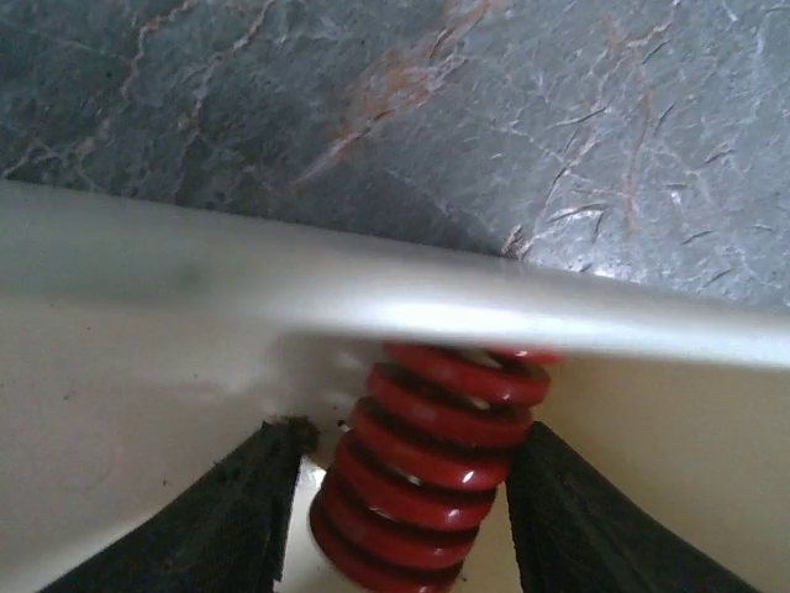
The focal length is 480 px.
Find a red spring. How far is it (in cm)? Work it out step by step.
Position in the image: (404, 499)
Edge pixels: (352, 420), (495, 489)
Size in the image = √((495 − 352)² + (489 − 420)²) = 159 px
True size ≈ 2.8 cm
Depth = focal length × true size / size in the image = 480 × 2.8 / 159 = 8.5 cm
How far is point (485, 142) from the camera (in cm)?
9.4
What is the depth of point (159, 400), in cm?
8.8
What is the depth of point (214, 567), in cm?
6.5
